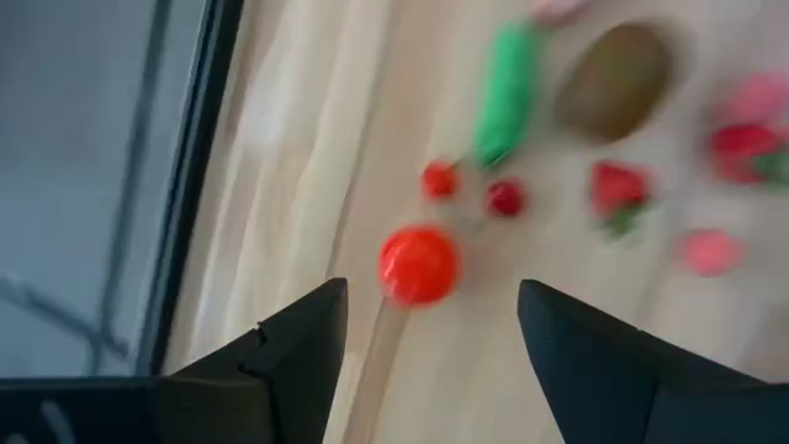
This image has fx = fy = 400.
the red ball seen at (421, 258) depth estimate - 0.25 m
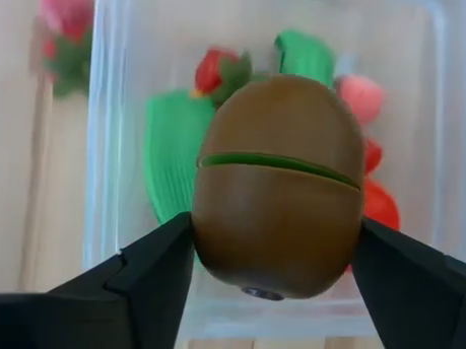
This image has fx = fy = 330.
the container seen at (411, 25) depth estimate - 0.23 m
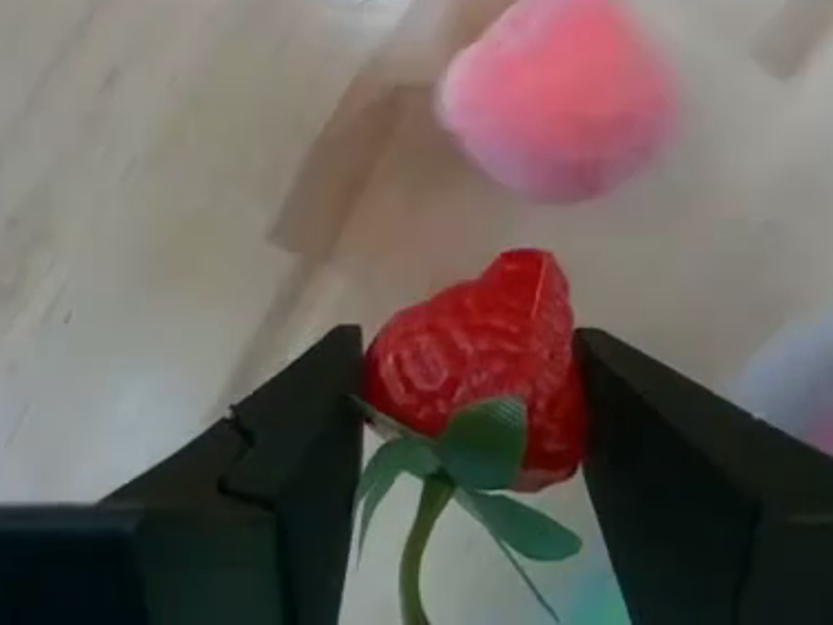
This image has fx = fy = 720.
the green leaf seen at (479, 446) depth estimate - 0.09 m
